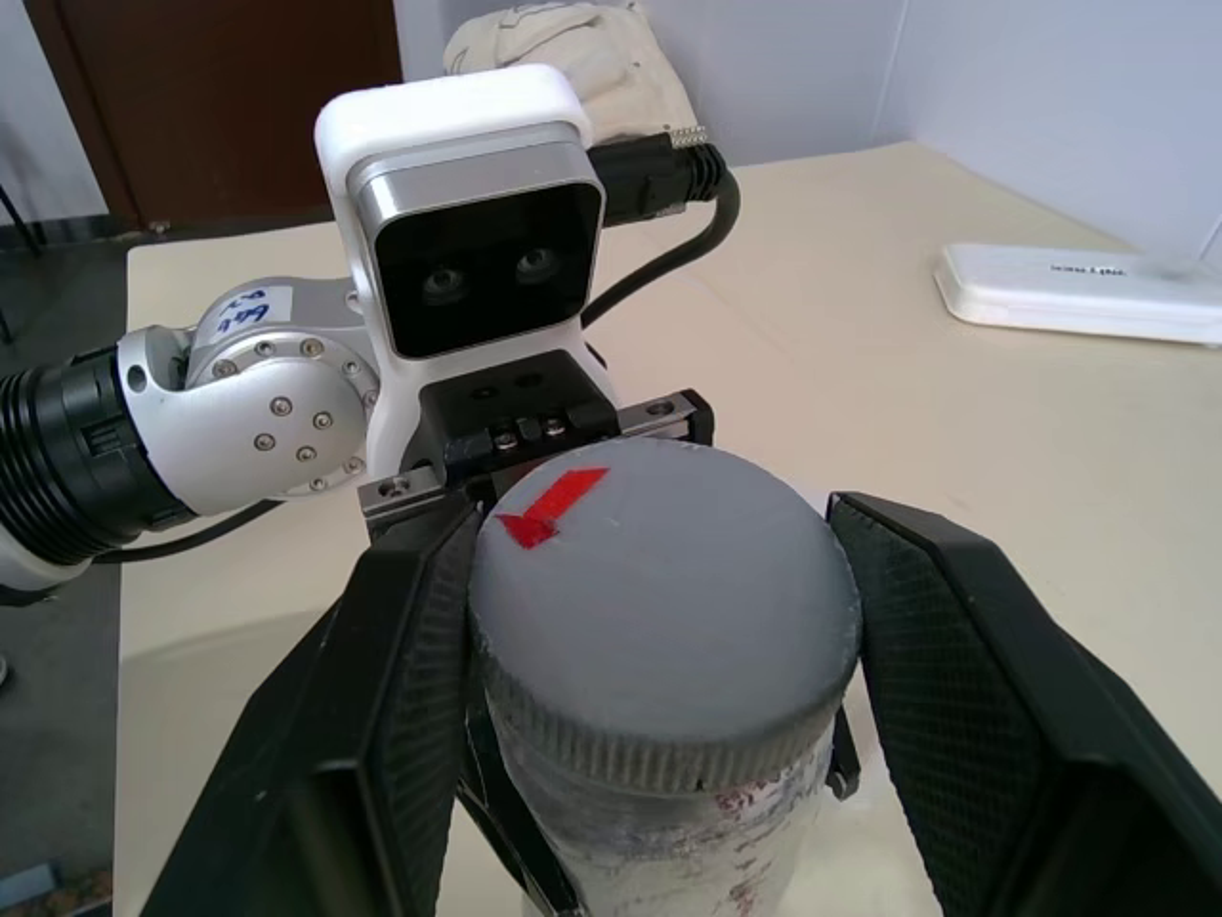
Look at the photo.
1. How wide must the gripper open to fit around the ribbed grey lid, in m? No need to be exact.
0.05 m
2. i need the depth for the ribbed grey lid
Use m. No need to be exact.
0.09 m
